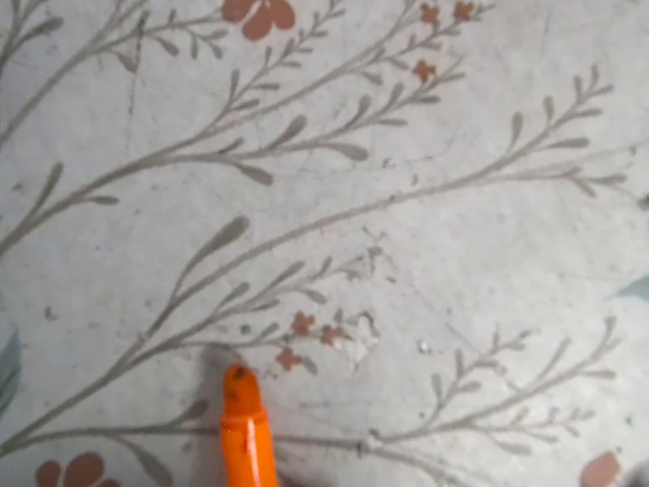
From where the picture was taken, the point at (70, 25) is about 97 mm away.
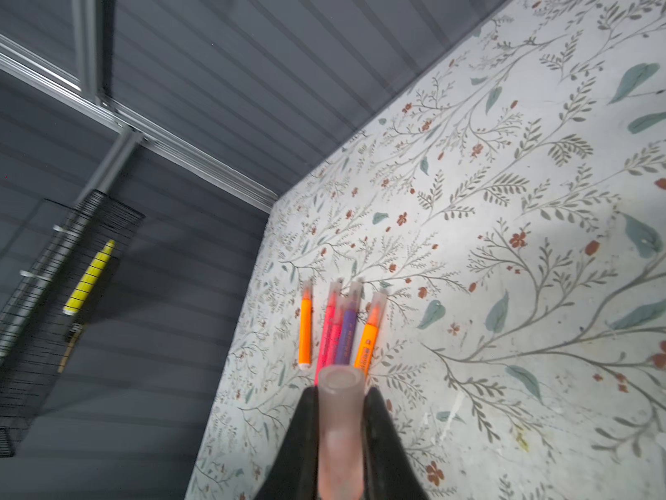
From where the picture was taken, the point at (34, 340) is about 524 mm away.
